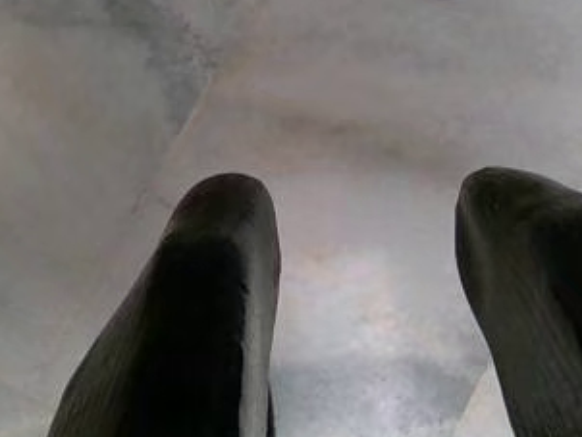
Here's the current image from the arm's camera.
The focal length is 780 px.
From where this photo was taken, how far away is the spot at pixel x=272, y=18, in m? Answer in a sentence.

The camera is separated from the spot at pixel x=272, y=18 by 0.697 m.

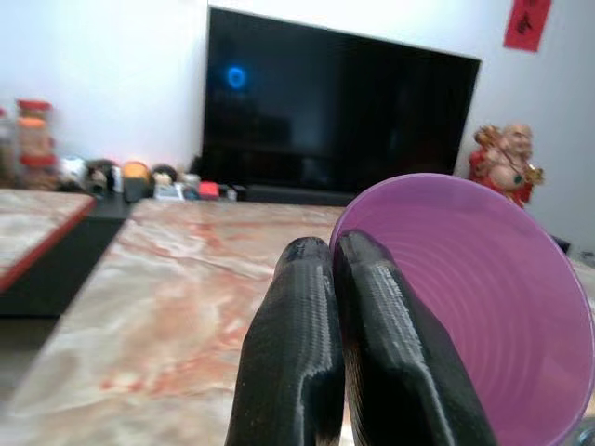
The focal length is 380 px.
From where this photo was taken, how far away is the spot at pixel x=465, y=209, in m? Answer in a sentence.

The camera is separated from the spot at pixel x=465, y=209 by 0.124 m.

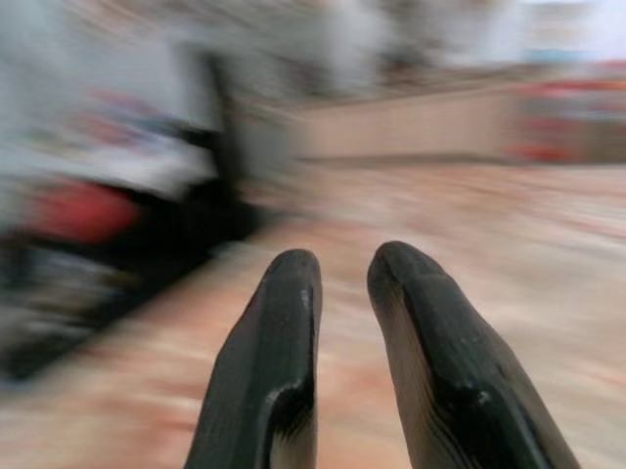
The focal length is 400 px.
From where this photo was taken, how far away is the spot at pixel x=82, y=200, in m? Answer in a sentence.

The camera is separated from the spot at pixel x=82, y=200 by 0.825 m.

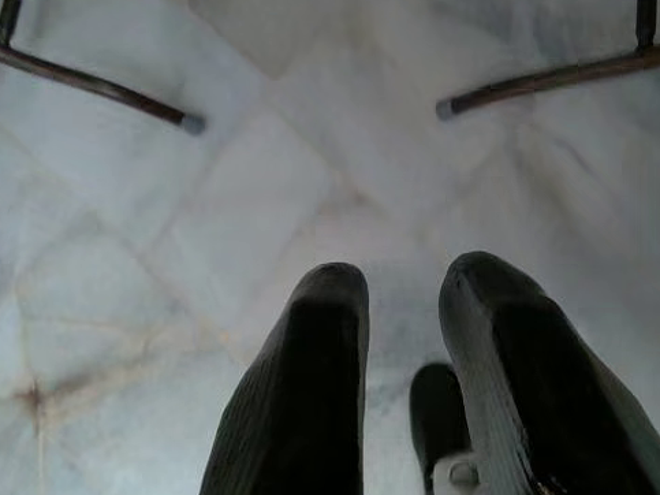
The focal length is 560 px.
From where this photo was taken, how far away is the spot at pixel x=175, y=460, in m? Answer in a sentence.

The camera is separated from the spot at pixel x=175, y=460 by 0.685 m.

